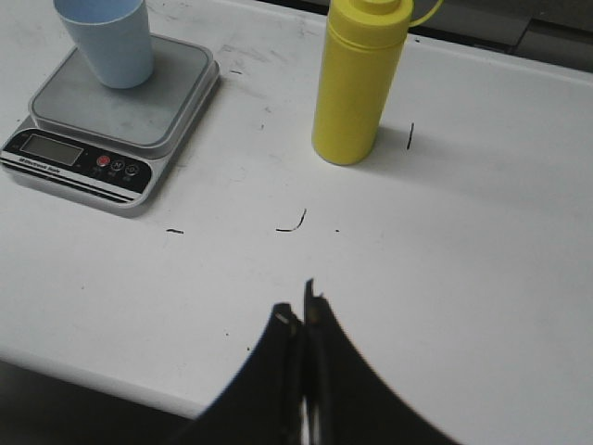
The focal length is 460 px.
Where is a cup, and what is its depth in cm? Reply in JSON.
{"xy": [109, 31], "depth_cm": 37.7}
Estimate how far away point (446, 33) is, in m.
0.570
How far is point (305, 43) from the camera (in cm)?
55.3
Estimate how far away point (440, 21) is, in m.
0.559
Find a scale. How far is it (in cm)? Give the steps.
Position in the image: (97, 146)
Edges: (49, 77), (176, 154)
Apparent size = sqrt((176 - 49)**2 + (154 - 77)**2) = 149 px
Physical size ~ 14.8 cm
Distance = focal length * physical size / apparent size = 460 * 14.8 / 149 = 45.7 cm
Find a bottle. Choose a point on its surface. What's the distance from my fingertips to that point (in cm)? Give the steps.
Where the fingertips would meet: at (305, 336), depth ~ 11.7 cm
Bottle: at (367, 30), depth ~ 32.1 cm
Ahead = object depth - fingertip depth = 32.1 - 11.7 = 20.4 cm
Right of the fingertips ~ 4.9 cm
Down from the fingertips ~ -15.9 cm
Distance = sqrt(ahead**2 + right**2 + down**2) = sqrt(20.4**2 + 4.9**2 + (-15.9)**2) = 26.3 cm
